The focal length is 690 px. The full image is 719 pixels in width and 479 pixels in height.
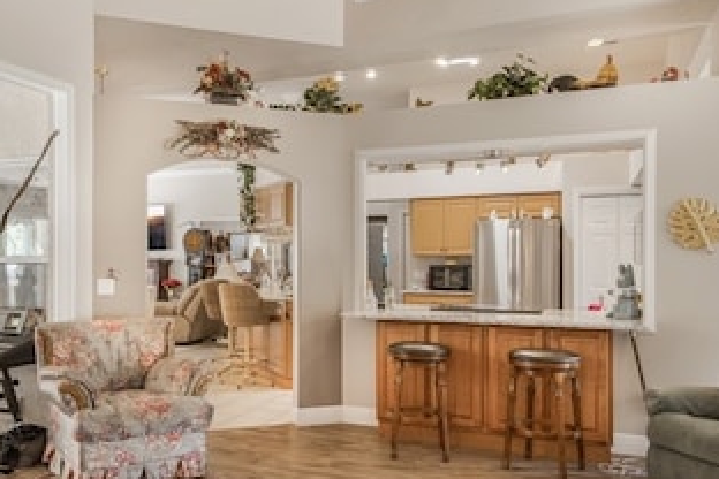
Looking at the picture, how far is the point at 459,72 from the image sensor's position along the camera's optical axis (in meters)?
7.21

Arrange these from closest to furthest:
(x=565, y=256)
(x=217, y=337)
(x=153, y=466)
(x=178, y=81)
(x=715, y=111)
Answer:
(x=153, y=466), (x=715, y=111), (x=178, y=81), (x=565, y=256), (x=217, y=337)

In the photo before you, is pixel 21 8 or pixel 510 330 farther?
pixel 510 330

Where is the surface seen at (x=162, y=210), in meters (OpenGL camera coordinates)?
(-3.63, 0.52, -12.12)

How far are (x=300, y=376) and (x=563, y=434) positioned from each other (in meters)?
2.12

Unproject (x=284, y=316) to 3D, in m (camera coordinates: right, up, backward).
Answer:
(-0.84, -0.83, -7.29)

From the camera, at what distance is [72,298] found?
4.47 meters

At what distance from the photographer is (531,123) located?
5263 mm

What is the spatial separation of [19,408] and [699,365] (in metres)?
4.68

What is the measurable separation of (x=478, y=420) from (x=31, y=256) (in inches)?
140

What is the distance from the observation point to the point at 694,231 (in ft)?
16.0

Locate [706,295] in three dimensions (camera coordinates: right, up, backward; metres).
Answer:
(2.23, -0.38, -4.91)

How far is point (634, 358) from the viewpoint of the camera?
4997 mm

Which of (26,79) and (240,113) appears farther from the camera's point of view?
(240,113)

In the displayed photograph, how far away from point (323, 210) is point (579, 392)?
92.8 inches

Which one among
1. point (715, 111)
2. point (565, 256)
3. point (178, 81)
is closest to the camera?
point (715, 111)

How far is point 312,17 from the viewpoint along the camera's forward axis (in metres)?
5.69

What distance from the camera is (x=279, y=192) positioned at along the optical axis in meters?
8.94

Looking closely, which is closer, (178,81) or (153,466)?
(153,466)

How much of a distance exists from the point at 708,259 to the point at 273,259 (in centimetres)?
593

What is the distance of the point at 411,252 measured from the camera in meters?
8.87

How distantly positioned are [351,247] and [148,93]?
8.93ft

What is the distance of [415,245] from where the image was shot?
8803 millimetres
